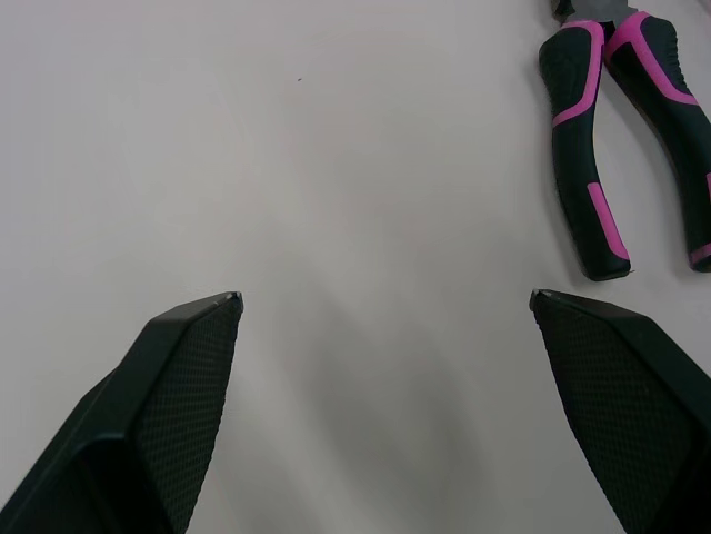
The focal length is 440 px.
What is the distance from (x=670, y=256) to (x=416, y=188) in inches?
3.52

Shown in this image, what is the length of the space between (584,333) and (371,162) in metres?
0.11

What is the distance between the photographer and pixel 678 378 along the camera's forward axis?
61 mm

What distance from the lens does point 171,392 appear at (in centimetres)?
6.5

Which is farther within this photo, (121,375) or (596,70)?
(596,70)

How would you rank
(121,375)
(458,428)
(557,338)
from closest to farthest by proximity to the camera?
(121,375)
(557,338)
(458,428)

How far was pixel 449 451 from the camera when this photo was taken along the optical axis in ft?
0.44

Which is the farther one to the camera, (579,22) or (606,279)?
(579,22)

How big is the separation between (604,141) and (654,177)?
0.070ft

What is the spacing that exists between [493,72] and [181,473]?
175 mm

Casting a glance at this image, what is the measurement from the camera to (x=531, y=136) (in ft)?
0.54

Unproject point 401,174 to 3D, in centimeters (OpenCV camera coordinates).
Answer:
(1.9, -3.5, 16.6)

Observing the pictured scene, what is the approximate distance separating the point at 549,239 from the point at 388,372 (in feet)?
0.24

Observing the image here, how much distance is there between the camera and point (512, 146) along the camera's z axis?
0.536 ft

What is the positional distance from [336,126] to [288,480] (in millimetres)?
130

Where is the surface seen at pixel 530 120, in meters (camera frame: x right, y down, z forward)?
(0.068, -0.056, 0.165)

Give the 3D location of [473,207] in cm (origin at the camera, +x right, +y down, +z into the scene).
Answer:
(4.4, -2.2, 15.8)

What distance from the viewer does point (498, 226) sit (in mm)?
155

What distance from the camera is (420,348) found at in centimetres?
14.5

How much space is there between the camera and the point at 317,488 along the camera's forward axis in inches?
5.35

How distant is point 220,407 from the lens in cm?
8.8

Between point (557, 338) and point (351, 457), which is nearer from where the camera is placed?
point (557, 338)

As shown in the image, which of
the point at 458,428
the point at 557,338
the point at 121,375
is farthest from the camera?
the point at 458,428
